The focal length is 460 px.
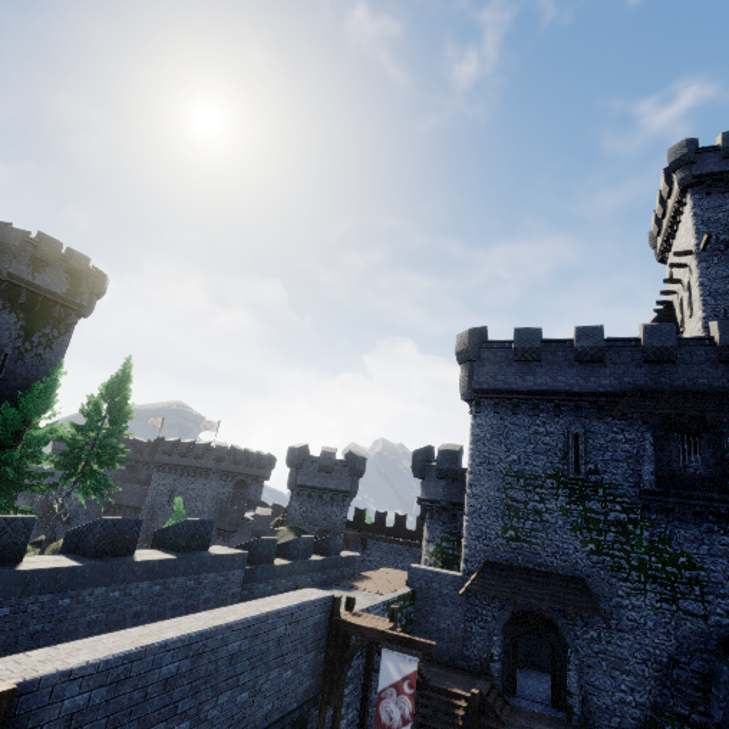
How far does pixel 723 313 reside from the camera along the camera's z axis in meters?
26.4

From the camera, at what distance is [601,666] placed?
64.2ft

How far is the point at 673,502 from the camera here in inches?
782

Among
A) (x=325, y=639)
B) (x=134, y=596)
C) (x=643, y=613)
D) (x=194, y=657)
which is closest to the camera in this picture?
(x=194, y=657)

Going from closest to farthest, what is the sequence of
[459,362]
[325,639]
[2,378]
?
[325,639], [459,362], [2,378]

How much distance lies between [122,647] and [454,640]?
59.4 feet

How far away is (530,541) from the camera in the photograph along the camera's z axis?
2206 cm

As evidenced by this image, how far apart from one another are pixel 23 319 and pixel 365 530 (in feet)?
103

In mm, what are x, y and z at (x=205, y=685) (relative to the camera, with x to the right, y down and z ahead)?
(-3279, 6665, 9840)

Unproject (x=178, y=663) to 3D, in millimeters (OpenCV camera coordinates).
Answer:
(-3589, 5800, 9178)

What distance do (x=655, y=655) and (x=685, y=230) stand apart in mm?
25756

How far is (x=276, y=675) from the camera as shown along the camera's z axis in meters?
12.1

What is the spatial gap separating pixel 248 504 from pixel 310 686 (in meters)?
47.8

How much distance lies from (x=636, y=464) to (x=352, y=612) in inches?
569

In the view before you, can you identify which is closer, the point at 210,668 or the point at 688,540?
the point at 210,668

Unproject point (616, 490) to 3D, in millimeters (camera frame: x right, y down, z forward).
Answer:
(11700, 5806, 21225)

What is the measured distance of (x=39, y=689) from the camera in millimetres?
6870

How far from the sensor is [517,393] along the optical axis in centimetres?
2406

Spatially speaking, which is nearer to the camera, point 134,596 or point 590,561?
point 134,596

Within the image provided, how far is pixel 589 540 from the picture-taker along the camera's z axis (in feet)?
69.2

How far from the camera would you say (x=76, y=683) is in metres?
7.37

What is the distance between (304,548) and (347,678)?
561 centimetres

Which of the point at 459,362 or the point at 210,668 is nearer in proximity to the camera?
the point at 210,668
